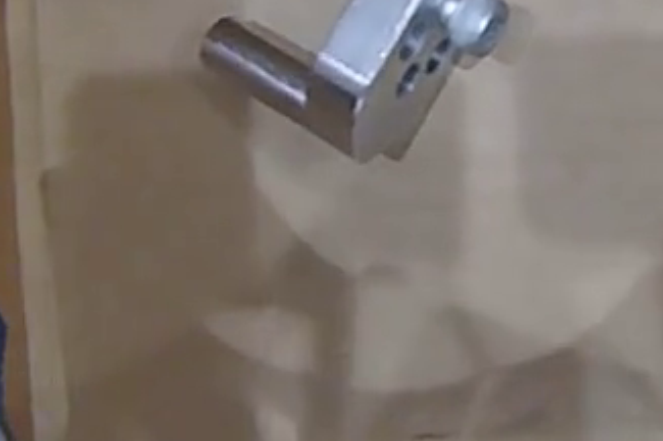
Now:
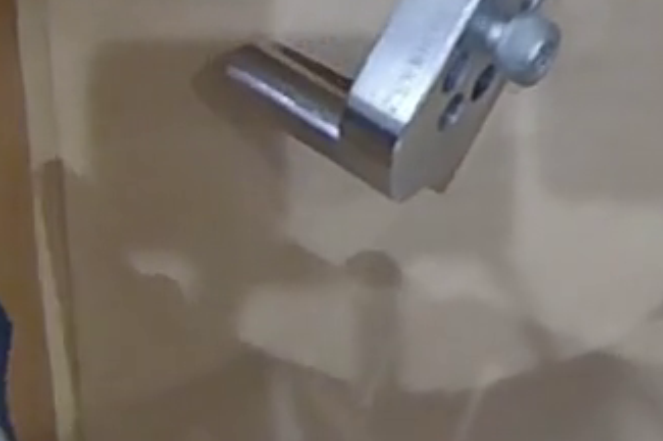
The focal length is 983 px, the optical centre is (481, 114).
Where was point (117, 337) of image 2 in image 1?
[89, 308]
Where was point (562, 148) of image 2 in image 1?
[510, 127]
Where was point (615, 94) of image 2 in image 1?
[560, 82]
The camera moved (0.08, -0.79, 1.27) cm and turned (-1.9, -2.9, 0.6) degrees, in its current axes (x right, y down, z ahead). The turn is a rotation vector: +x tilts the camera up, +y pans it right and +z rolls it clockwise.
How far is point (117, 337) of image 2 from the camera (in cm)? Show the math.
In image 1: (89, 308)
Lens distortion: small
Corrected for the turn = (89, 308) rotated by (1.9, 2.9, -0.6) degrees = (150, 275)
Shift in y = 275 − 337 = -62 px
Pixels from centre = 275 − 114 = 161 px
Depth = (focal length × move down − pixels from centre × move ahead) / shift = (983 × (-0.79) − 161 × 1.27) / (-62) = (-776.57 − 204.47) / (-62) = -981.04 / (-62) = 15.8 cm
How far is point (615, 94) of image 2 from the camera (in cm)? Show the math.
In image 1: (560, 82)
Lens distortion: small
Corrected for the turn = (560, 82) rotated by (1.9, 2.9, -0.6) degrees = (610, 48)
Shift in y = 48 − 94 = -46 px
Pixels from centre = 48 − 114 = -66 px
Depth = (focal length × move down − pixels from centre × move ahead) / shift = (983 × (-0.79) − (-66) × 1.27) / (-46) = (-776.57 − (-83.82)) / (-46) = -692.75 / (-46) = 15.1 cm
